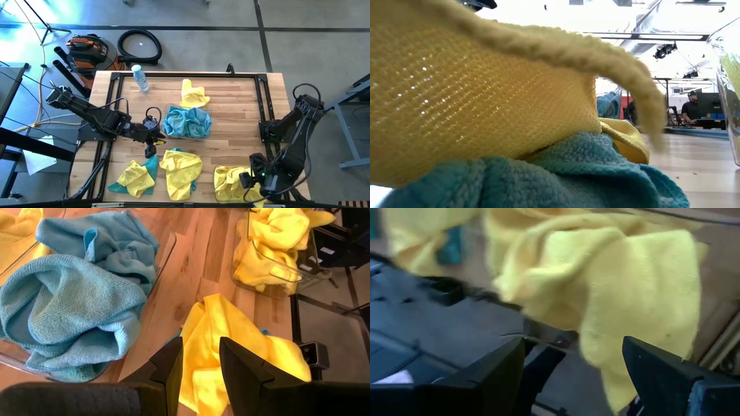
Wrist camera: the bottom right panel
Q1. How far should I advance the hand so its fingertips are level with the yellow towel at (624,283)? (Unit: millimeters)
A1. Roughly 58 mm.

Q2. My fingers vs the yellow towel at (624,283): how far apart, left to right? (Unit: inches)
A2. Right 1.7 in.

